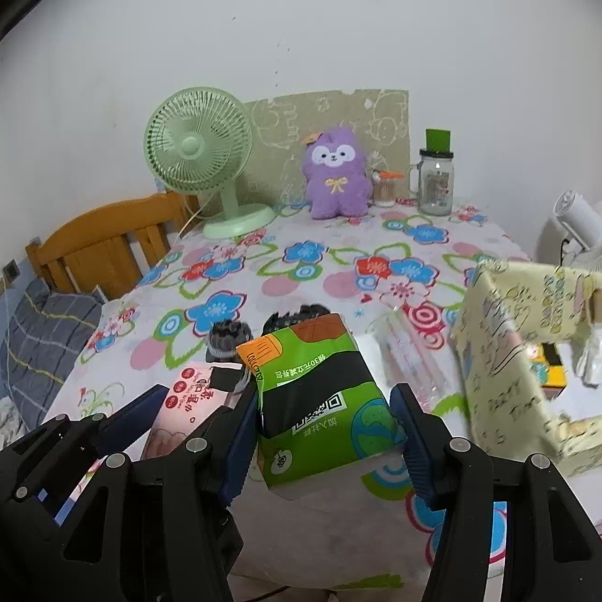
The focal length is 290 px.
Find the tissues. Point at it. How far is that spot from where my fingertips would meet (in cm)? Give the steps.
Where the fingertips would meet: pixel (330, 396), depth ~ 12.9 cm
Tissues: pixel (319, 408), depth ~ 10.0 cm
Ahead = object depth - fingertip depth = 10.0 - 12.9 = -2.9 cm
Right of the fingertips ~ -0.4 cm
Down from the fingertips ~ -0.3 cm
Total distance = sqrt(ahead**2 + right**2 + down**2) = sqrt((-2.9)**2 + (-0.4)**2 + (-0.3)**2) = 2.9 cm
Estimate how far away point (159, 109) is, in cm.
34.2
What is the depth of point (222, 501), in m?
0.062
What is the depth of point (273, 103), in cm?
52.2
